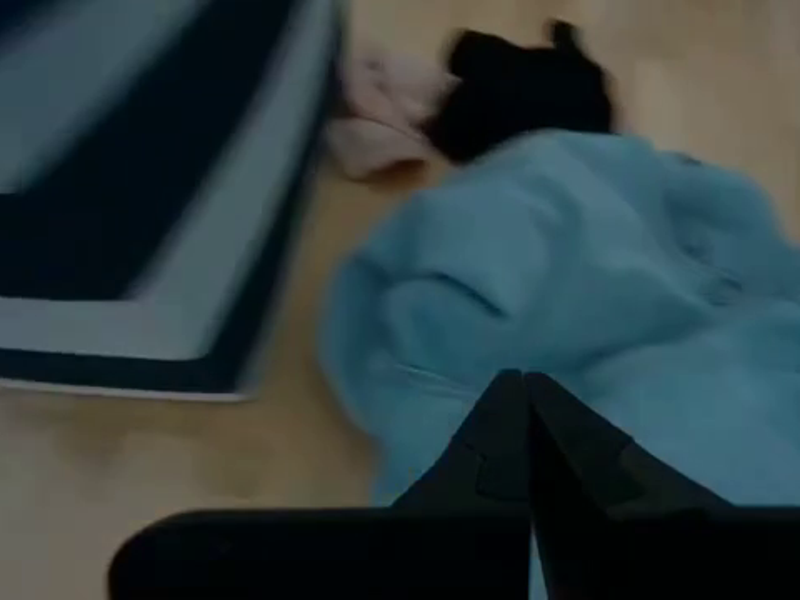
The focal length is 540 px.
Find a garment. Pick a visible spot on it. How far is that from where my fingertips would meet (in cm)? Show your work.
Where the fingertips would meet: pixel (528, 399), depth ≈ 11.0 cm
Garment: pixel (529, 89), depth ≈ 38.2 cm
Ahead = object depth − fingertip depth = 38.2 − 11.0 = 27.2 cm
Right of the fingertips ≈ 2.6 cm
Down from the fingertips ≈ -17.3 cm
Total distance = √(ahead² + right² + down²) = √(27.2² + 2.6² + (-17.3)²) = 32.3 cm
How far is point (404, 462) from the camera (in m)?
0.24
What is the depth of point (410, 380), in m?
0.24
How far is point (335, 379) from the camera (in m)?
0.27
